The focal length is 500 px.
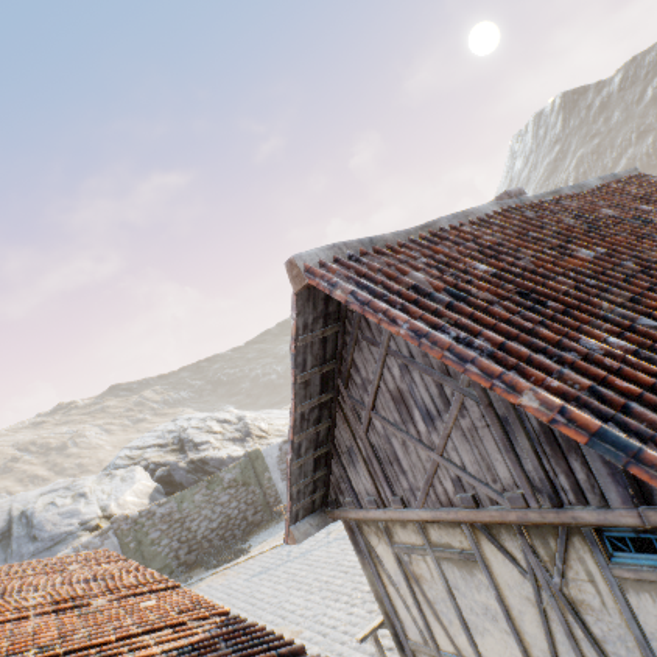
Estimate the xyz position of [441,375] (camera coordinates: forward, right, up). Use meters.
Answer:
(4.73, 1.04, -0.44)

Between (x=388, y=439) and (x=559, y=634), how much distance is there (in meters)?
2.39

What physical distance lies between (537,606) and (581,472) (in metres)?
1.92

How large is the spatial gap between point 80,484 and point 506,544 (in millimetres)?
24133

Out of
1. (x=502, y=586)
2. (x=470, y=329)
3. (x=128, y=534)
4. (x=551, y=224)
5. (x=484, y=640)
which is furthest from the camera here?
(x=128, y=534)

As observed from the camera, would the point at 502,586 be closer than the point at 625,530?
No

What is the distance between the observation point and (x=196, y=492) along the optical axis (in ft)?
71.1

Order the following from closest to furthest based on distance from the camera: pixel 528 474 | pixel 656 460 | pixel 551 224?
pixel 656 460 → pixel 528 474 → pixel 551 224

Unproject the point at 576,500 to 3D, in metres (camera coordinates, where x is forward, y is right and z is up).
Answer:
(4.04, 1.94, -1.35)

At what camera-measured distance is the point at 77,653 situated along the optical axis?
4.33 metres

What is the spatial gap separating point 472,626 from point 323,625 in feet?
20.4

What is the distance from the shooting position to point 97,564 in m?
10.1

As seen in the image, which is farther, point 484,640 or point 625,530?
point 484,640

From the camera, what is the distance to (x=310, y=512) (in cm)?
715

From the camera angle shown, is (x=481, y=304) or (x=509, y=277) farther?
(x=509, y=277)

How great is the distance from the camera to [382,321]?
13.7ft

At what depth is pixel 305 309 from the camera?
5233 mm

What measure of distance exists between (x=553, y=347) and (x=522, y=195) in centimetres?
492

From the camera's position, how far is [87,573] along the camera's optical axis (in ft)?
28.7

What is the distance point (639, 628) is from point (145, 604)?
5.00m

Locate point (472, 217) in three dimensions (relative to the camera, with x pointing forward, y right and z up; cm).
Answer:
(646, 183, 143)

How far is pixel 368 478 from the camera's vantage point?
6.18 m

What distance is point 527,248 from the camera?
5.66m
